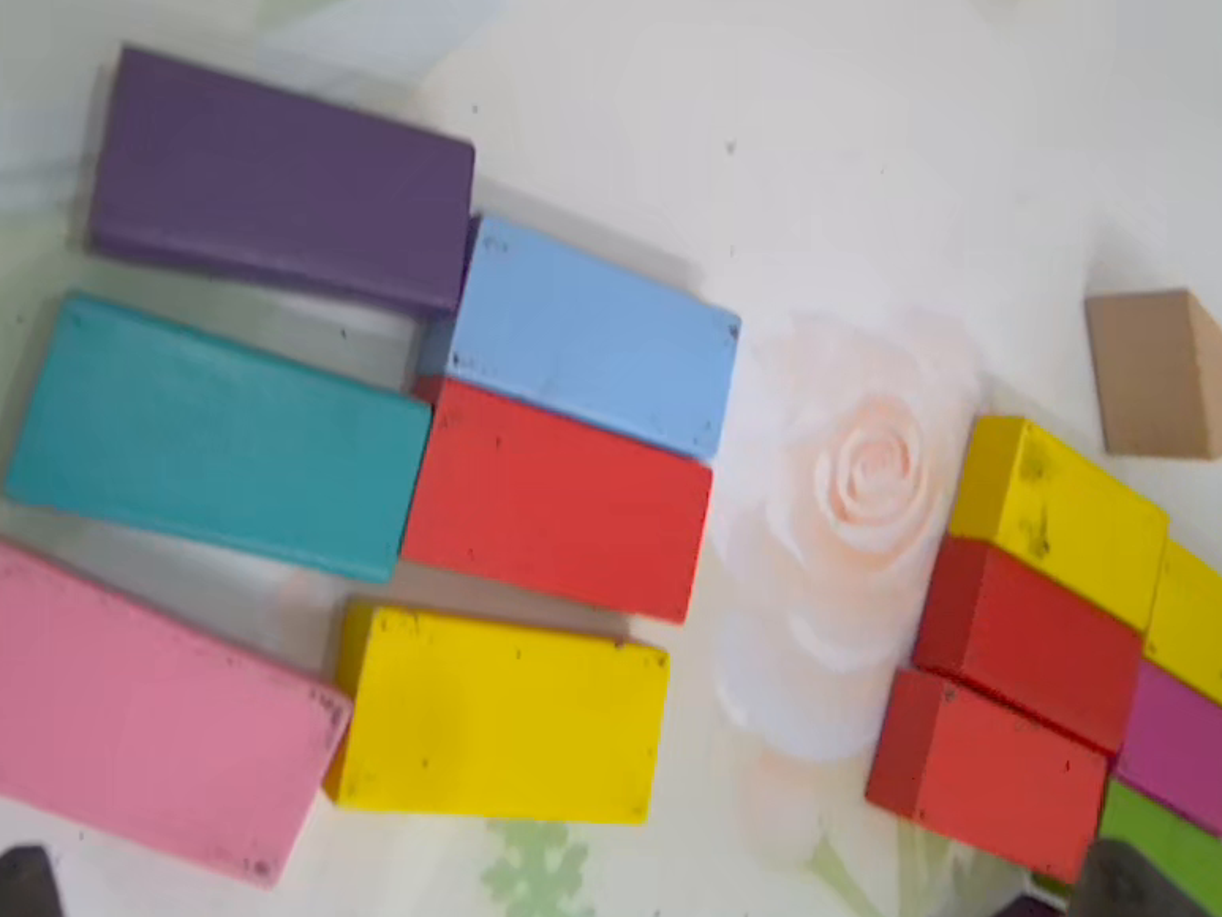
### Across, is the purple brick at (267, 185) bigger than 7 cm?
no

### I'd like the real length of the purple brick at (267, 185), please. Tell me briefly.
It measures roughly 5.9 cm.

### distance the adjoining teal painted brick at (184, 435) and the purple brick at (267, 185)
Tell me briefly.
Close to 3.9 cm.

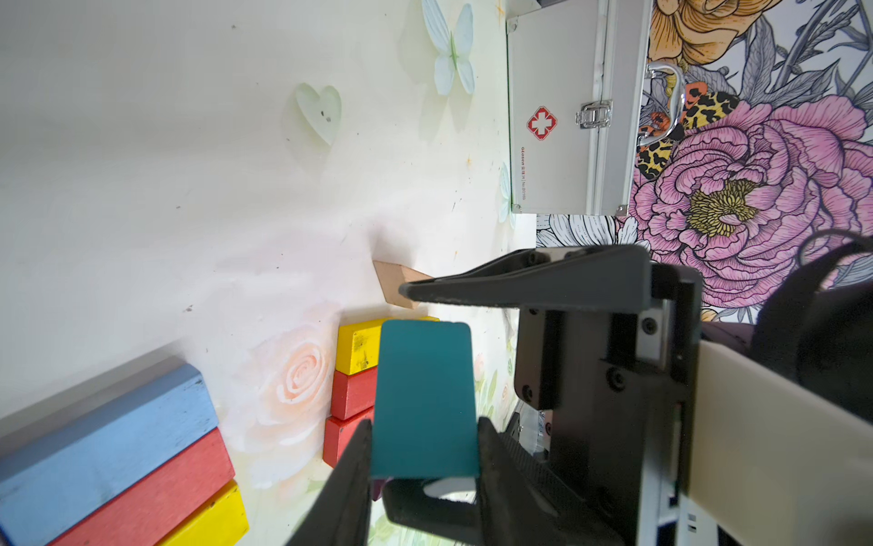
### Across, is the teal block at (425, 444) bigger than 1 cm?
yes

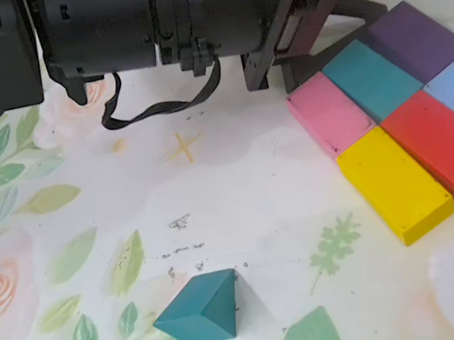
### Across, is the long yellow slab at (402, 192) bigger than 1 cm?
yes

